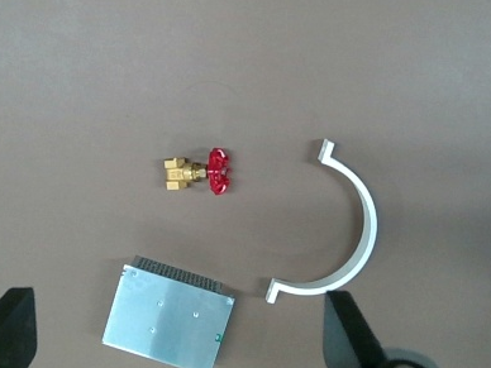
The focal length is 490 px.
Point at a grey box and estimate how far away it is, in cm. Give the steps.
Location: (171, 312)
Endpoints: (114, 297), (223, 332)
Apparent size = sqrt((223 - 114)^2 + (332 - 297)^2) = 114 px
Physical size ≈ 13.0 cm
Distance = focal length * physical size / apparent size = 490 * 13.0 / 114 = 55.9 cm
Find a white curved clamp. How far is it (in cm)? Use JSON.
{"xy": [356, 262], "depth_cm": 55.6}
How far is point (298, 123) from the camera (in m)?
0.570
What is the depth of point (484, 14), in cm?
55.4
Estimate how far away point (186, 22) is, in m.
0.565
